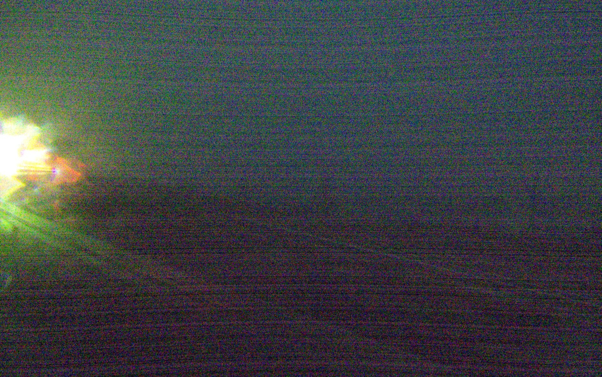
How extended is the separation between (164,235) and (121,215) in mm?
3341

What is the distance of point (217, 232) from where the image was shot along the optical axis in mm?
10008

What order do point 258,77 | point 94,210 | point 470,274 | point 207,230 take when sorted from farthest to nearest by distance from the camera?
point 94,210 > point 207,230 > point 470,274 > point 258,77

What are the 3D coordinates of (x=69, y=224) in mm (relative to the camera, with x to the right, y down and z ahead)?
(-8184, 934, 10873)

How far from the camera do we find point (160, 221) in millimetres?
10854

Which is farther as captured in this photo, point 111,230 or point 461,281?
point 111,230

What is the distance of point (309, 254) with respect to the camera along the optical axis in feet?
27.6

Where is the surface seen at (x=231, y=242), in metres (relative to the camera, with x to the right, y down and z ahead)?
(-2.15, 1.33, 9.35)

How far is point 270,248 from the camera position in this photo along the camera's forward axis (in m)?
8.94

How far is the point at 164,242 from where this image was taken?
352 inches

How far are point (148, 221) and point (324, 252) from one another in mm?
6669

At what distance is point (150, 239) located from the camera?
8.59m

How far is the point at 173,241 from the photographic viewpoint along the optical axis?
8.96 metres

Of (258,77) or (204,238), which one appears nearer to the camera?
(258,77)

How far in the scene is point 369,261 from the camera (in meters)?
7.87

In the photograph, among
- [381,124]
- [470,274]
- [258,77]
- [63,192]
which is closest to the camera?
[258,77]

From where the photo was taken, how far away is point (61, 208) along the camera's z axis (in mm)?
13195

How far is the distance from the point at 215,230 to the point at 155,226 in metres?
2.29

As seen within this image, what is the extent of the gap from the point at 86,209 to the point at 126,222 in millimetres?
2098

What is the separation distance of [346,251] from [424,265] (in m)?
2.52

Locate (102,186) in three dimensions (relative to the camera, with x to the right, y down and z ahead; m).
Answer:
(-13.75, -0.70, 21.24)

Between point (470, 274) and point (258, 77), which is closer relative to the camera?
point (258, 77)

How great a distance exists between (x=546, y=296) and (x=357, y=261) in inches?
174
